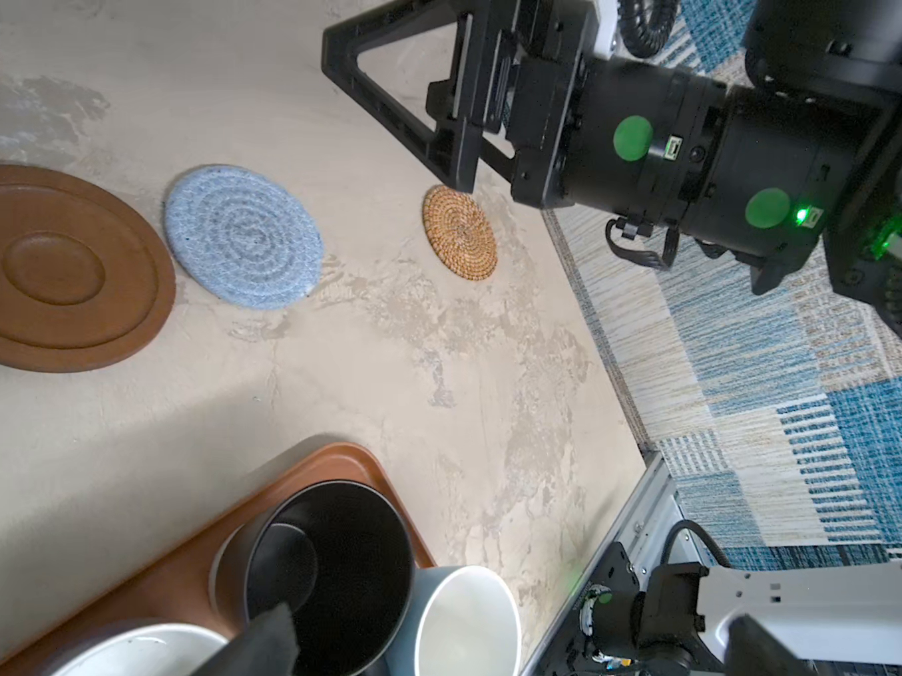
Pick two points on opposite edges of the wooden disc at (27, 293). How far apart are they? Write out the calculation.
True size ≈ 10.9 cm
Edge pixels: (14, 366), (50, 170)
Size in pixels = √((50 − 14)² + (366 − 170)²) = 199 px
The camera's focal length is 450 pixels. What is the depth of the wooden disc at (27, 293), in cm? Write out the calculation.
Depth = focal length × true size / size in pixels = 450 × 10.9 / 199 = 24.6 cm
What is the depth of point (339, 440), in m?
0.35
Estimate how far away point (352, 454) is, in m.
0.35
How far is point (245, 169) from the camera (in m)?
0.35
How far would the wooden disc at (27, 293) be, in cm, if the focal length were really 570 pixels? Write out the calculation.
Depth = focal length × true size / size in pixels = 570 × 10.9 / 199 = 31.2 cm
